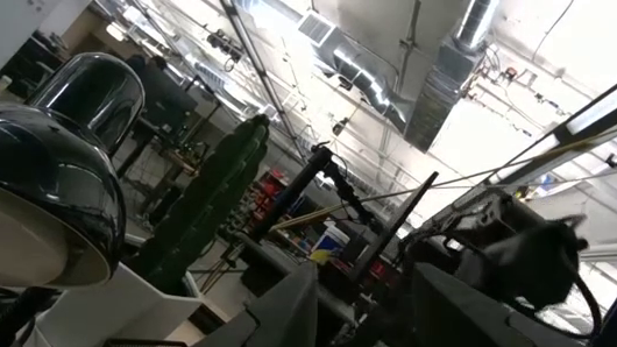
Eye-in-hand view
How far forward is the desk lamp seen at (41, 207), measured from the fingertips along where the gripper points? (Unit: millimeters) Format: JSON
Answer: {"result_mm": 68}
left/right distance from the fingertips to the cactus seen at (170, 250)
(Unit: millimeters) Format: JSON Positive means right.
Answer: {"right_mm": -198}
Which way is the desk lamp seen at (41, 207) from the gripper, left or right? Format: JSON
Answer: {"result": "left"}
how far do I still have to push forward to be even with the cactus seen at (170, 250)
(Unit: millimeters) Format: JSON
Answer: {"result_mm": 295}
